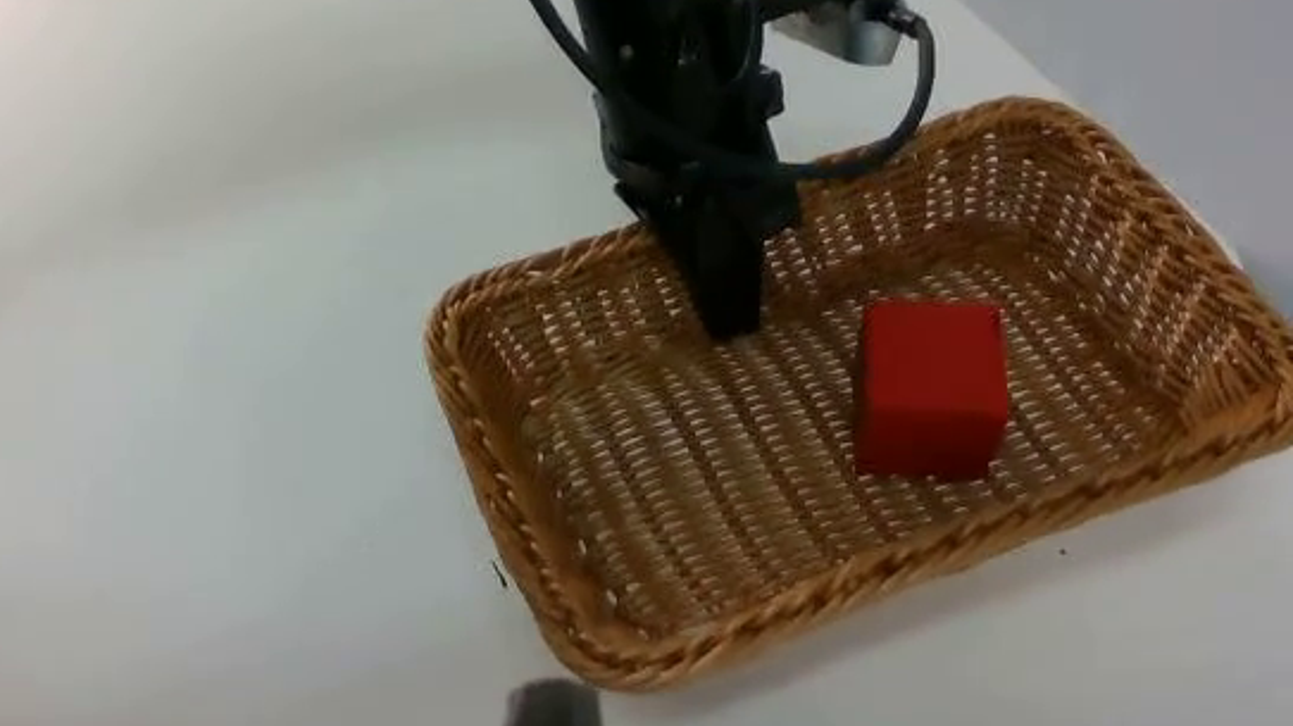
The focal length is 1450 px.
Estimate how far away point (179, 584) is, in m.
0.597
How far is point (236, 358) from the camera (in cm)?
67.5
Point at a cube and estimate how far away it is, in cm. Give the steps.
Pixel: (934, 386)
Edge pixels: (929, 476), (935, 300)
Size in pixels = sqrt((935 - 929)^2 + (476 - 300)^2) = 176 px
Physical size: about 7.5 cm
Depth = focal length * physical size / size in pixels = 1450 * 7.5 / 176 = 61.8 cm
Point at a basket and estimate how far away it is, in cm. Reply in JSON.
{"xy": [553, 486], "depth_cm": 62.6}
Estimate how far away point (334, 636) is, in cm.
58.8
